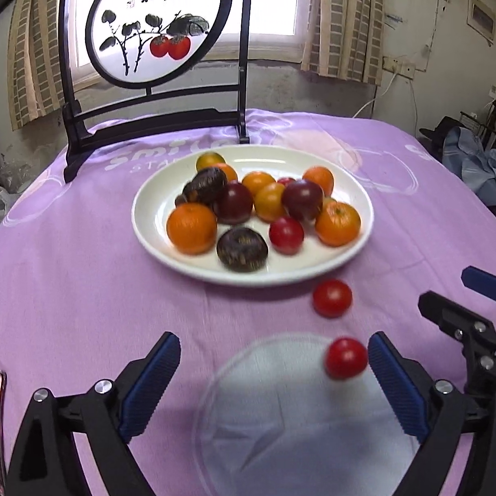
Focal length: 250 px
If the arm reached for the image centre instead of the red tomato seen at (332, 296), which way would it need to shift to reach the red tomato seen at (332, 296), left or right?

Right.

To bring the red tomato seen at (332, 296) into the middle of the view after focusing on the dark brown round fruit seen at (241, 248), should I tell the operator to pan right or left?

Right.

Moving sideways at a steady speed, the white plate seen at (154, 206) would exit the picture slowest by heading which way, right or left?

Right.

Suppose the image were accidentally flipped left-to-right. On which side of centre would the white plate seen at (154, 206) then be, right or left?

Right.

